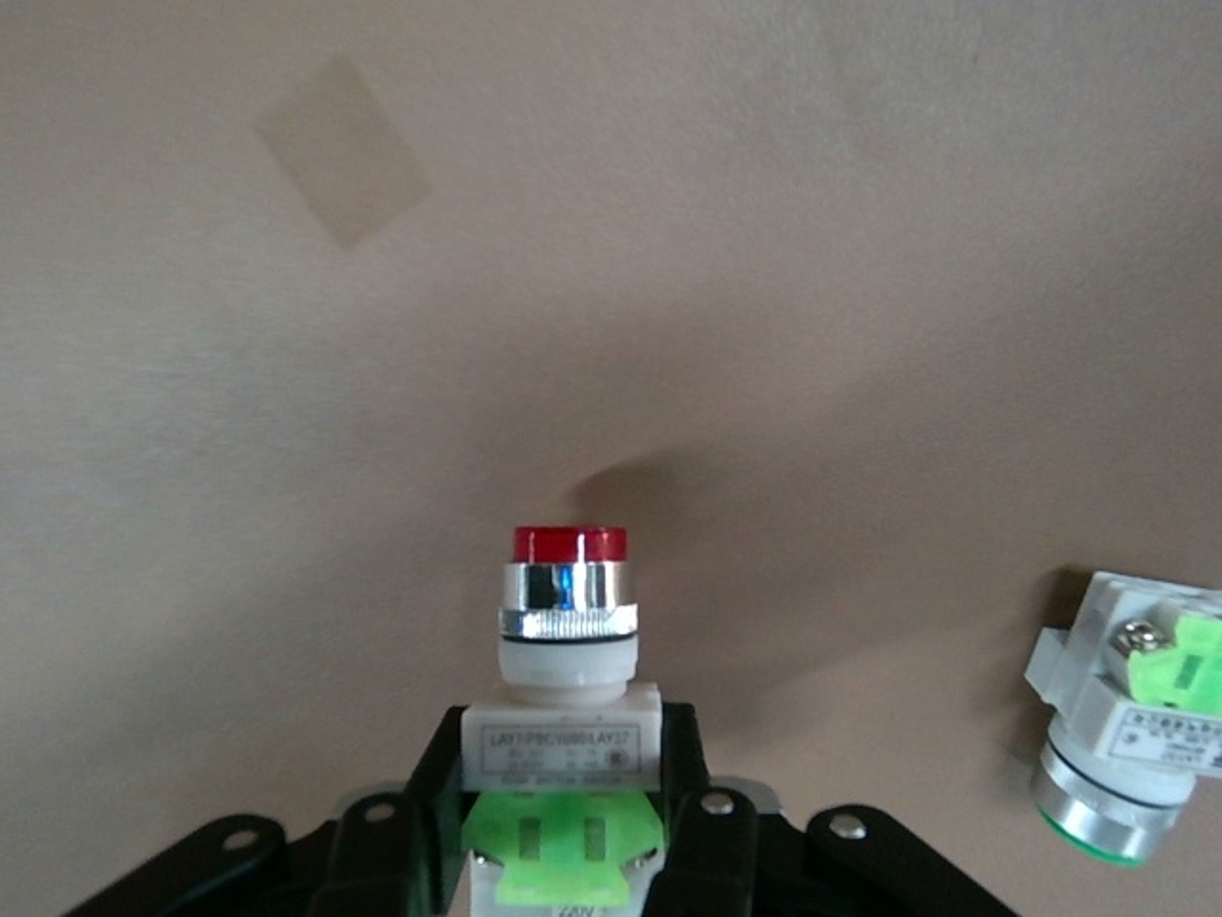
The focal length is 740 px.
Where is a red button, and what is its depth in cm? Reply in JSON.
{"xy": [537, 543], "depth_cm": 13.8}
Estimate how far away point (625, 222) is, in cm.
14.8
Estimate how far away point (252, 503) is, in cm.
16.8
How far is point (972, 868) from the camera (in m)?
0.199
